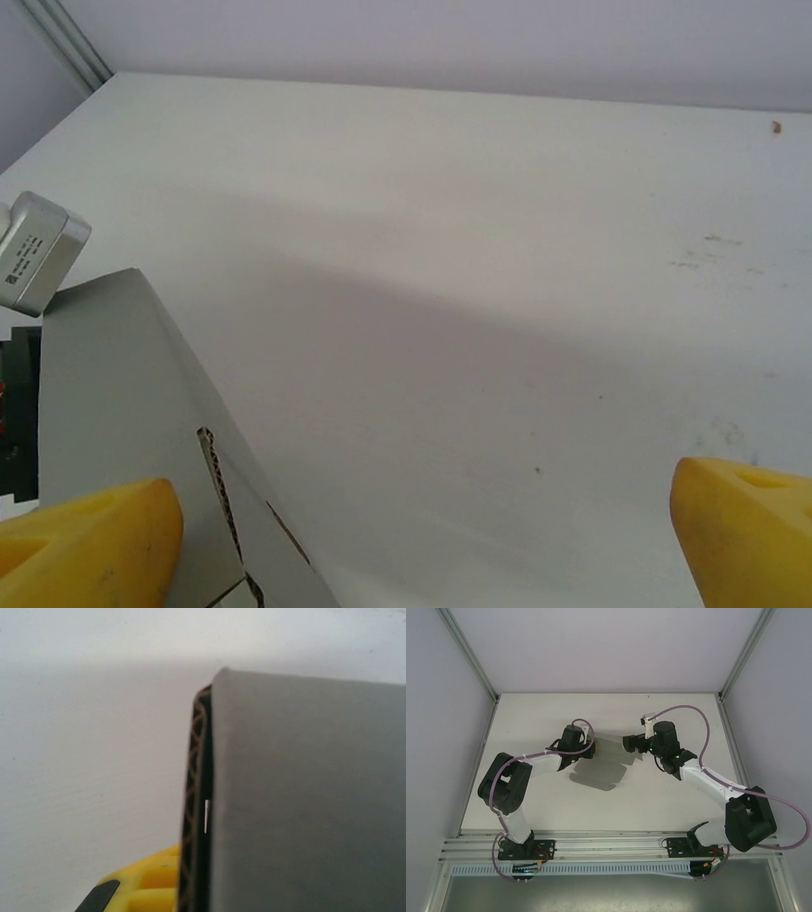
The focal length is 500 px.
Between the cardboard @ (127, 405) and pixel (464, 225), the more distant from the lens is pixel (464, 225).
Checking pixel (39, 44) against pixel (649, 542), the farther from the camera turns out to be pixel (39, 44).
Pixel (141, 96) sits 60.8 cm from the camera.
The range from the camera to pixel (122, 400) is 14.5 cm.
